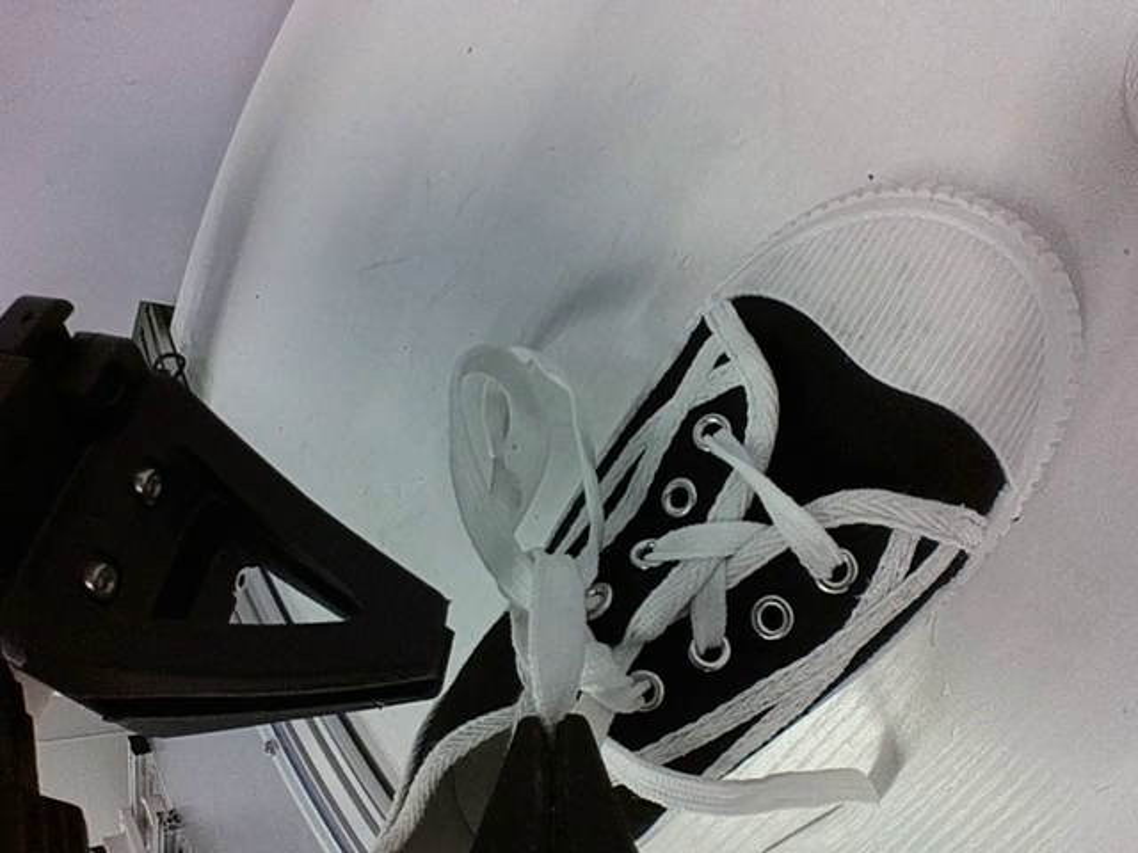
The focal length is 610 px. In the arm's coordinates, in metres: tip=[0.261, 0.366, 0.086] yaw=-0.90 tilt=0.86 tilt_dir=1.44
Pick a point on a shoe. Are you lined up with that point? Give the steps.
Shoe: pixel (847, 430)
Where the gripper would land if lowered vertically: (569, 734)
Error right in the picture ~ 0.035 m
Error up in the picture ~ 0.052 m
Picture right, in the arm's axes = (cos(yaw), sin(yaw)) = (cos(-0.90), sin(-0.90)) = (0.622, -0.783)
Picture up, in the arm's axes = (-sin(yaw), cos(yaw)) = (0.783, 0.622)
Move = error right * picture right + error up * picture up = 0.035 * (0.622, -0.783) + 0.052 * (0.783, 0.622) = (0.062, 0.005) m
Goal = tip + move = (0.261, 0.366) + (0.062, 0.005) = (0.323, 0.371) m
Distance to move = sqrt(0.062**2 + 0.005**2) = 0.062 m
Lined up (within 0.02 m)? 0.062 >= 0.02, so no
